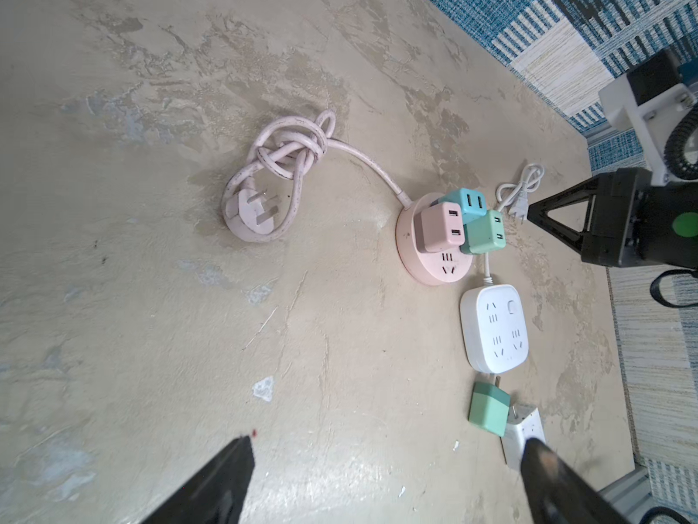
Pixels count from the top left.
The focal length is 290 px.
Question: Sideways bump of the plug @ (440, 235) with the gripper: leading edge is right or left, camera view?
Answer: Right.

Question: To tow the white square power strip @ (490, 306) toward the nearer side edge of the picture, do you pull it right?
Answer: Yes.

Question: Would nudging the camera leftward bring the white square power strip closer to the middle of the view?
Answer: No.

